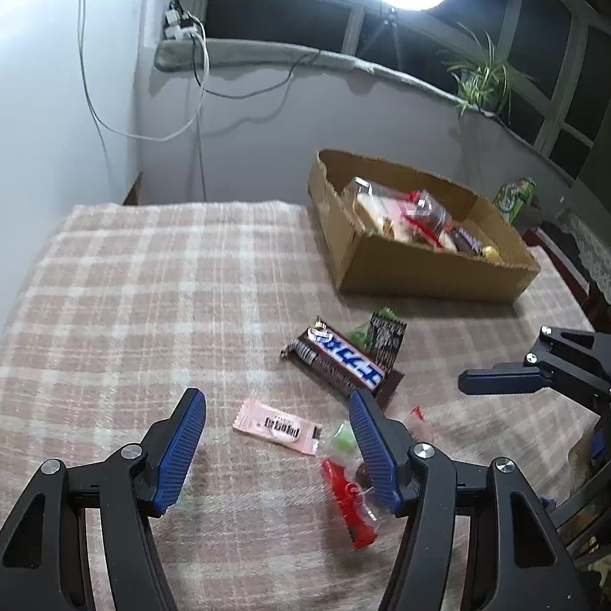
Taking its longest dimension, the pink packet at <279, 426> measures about 5 centimetres.
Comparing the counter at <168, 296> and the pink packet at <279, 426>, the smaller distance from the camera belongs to the pink packet.
